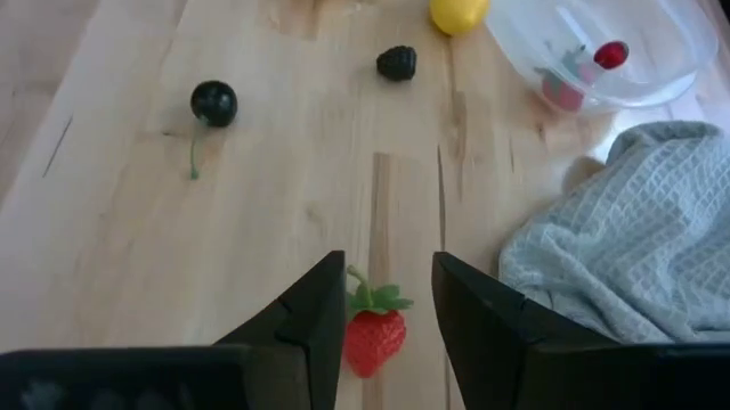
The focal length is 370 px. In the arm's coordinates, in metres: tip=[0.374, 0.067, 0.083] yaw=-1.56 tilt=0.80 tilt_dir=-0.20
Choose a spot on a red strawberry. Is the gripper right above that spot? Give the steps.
Red strawberry: pixel (375, 335)
Going straight down, the gripper lands at: (354, 304)
Error right in the picture ~ 0.009 m
Error up in the picture ~ -0.014 m
Picture right, in the arm's axes = (cos(yaw), sin(yaw)) = (cos(-1.56), sin(-1.56)) = (0.011, -1.000)
Picture up, in the arm's axes = (-sin(yaw), cos(yaw)) = (1.000, 0.011)
Move = error right * picture right + error up * picture up = 0.009 * (0.011, -1.000) + (-0.014) * (1.000, 0.011) = (-0.014, -0.009) m
Target = tip + move = (0.374, 0.067) + (-0.014, -0.009) = (0.360, 0.058) m
Distance to move = sqrt((-0.014)**2 + (-0.009)**2) = 0.017 m
Lined up (within 0.02 m)? 0.017 < 0.02, so yes
